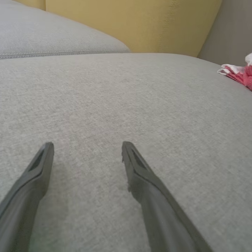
> Tell me how far into the scene the point at x=135, y=170 sits, measured from the camera. Report lengths in centimeters. Leave out the unit.
8.4
> Of the point at x=96, y=38 and the point at x=177, y=64, which is a longer way from the camera?
point at x=96, y=38
> Say the depth of the point at x=10, y=132. Report lengths in centimeters. Leave out the unit.
10.8
> The point at x=186, y=77 vs the point at x=60, y=99, which is nearer the lens?
point at x=60, y=99
> For this image, determine the depth of the point at x=165, y=79. Report lengths in centimeters. Leave out the unit.
25.9
